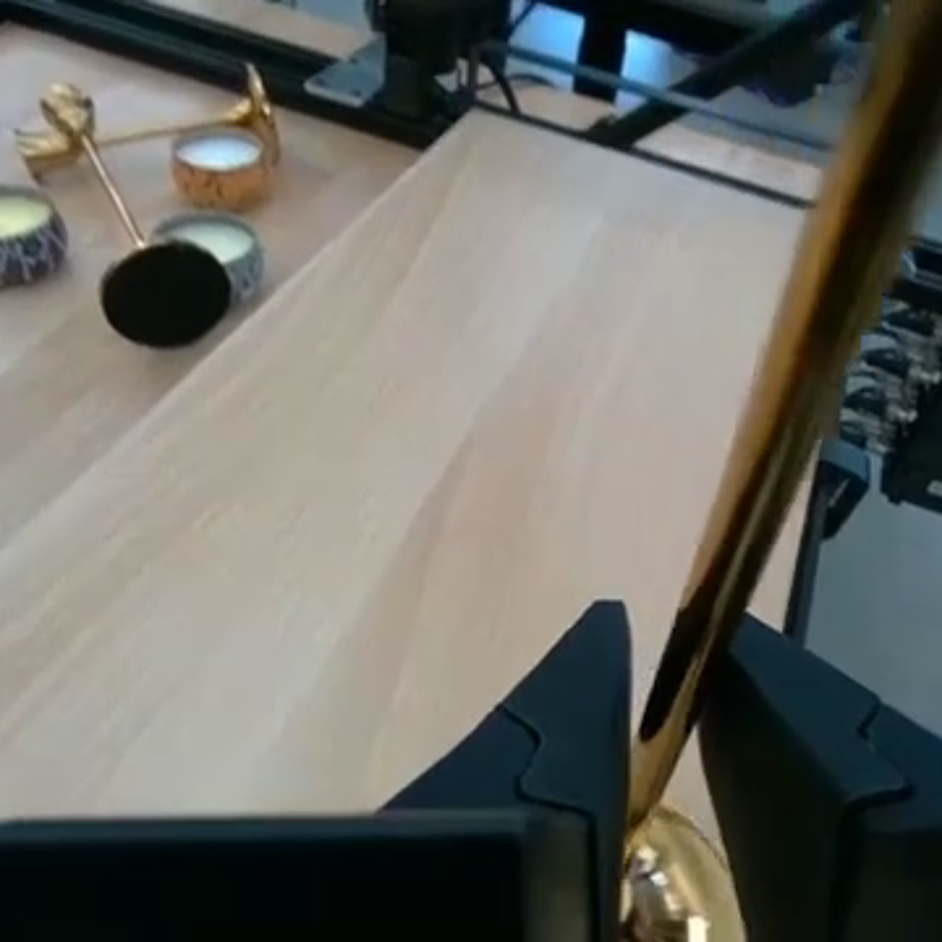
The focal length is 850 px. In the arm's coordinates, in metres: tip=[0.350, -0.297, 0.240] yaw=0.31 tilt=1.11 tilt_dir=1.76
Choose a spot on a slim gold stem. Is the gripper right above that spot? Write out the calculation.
Slim gold stem: pixel (705, 616)
Going straight down, the gripper lands at: (514, 875)
Offset right in the picture ≈ -0.001 m
Offset up in the picture ≈ -0.012 m (as if seen from straight overhead; perspective puts the point's pixel above the landing spot)
Picture right, in the arm's axes = (cos(yaw), sin(yaw)) = (cos(0.31), sin(0.31)) = (0.952, 0.305)
Picture up, in the arm's axes = (-sin(yaw), cos(yaw)) = (-0.305, 0.952)
Move = offset right * picture right + offset up * picture up = -0.001 * (0.952, 0.305) + (-0.012) * (-0.305, 0.952) = (0.003, -0.012) m
Target = tip + move = (0.350, -0.297) + (0.003, -0.012) = (0.353, -0.309) m
Distance to move = sqrt(0.003^2 + (-0.012)^2) = 0.012 m
Lined up (within 0.02 m)? 0.012 < 0.02, so yes
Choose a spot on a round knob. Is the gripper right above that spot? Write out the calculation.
Round knob: pixel (673, 885)
Going straight down, the gripper lands at: (514, 875)
Offset right in the picture ≈ 0.033 m
Offset up in the picture ≈ -0.002 m
Picture right, in the arm's axes = (cos(yaw), sin(yaw)) = (cos(0.31), sin(0.31)) = (0.952, 0.305)
Picture up, in the arm's axes = (-sin(yaw), cos(yaw)) = (-0.305, 0.952)
Move = offset right * picture right + offset up * picture up = 0.033 * (0.952, 0.305) + (-0.002) * (-0.305, 0.952) = (0.032, 0.008) m
Target = tip + move = (0.350, -0.297) + (0.032, 0.008) = (0.382, -0.289) m
Distance to move = sqrt(0.032^2 + 0.008^2) = 0.033 m
Lined up (within 0.02 m)? 0.033 >= 0.02, so no
